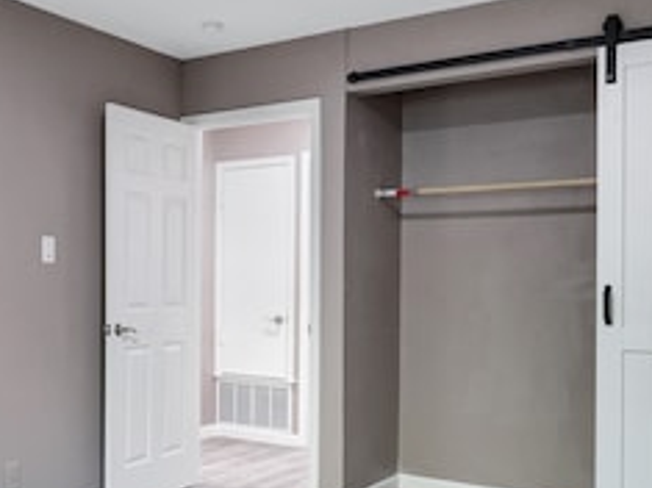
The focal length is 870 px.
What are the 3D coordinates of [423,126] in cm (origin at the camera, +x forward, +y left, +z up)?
(527, -52, 68)

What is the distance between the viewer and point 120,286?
450cm

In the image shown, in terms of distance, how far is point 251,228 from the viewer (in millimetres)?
6584

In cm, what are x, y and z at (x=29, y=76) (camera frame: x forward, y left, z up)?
(403, 143, 81)

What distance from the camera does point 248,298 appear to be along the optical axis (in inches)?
259

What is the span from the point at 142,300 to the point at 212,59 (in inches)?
59.1

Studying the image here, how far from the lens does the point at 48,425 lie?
4.10m

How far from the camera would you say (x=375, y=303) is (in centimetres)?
498

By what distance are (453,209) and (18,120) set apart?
2487 mm

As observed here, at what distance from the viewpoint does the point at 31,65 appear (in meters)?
4.05

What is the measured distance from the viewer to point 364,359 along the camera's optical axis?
484 centimetres

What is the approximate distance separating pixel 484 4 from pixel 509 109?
0.82 metres

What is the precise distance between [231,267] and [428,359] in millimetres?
2019

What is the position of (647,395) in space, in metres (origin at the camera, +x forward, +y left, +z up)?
(3.95, -1.30, -0.64)

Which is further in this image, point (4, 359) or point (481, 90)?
point (481, 90)

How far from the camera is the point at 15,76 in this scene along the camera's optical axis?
3946 millimetres

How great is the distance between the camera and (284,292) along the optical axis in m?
6.45

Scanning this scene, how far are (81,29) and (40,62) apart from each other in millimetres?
384

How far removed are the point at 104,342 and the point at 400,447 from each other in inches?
74.4

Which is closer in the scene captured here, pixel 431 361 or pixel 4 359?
pixel 4 359
